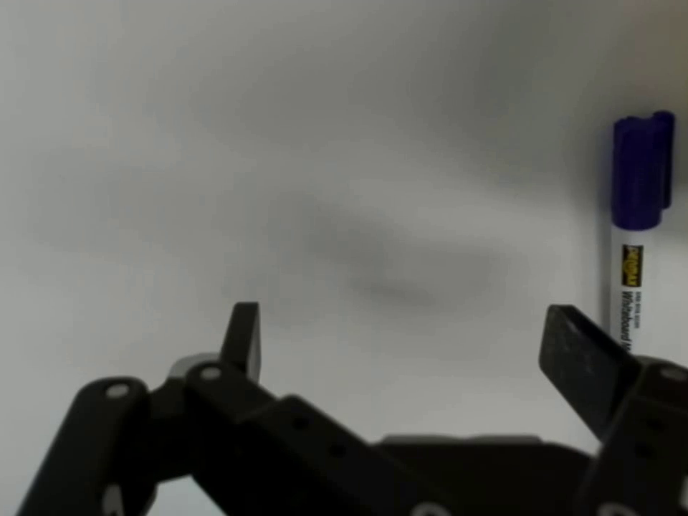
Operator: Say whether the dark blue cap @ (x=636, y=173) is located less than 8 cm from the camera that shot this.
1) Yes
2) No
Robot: 2)
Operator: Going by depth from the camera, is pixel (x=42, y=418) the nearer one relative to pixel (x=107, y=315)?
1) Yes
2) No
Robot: 2)
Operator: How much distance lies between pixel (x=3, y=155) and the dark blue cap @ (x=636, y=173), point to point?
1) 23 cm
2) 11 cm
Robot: 1)
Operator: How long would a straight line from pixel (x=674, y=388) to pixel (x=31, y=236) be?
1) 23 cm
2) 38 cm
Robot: 1)
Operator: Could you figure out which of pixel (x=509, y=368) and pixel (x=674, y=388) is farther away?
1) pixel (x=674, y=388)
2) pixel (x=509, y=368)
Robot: 2)
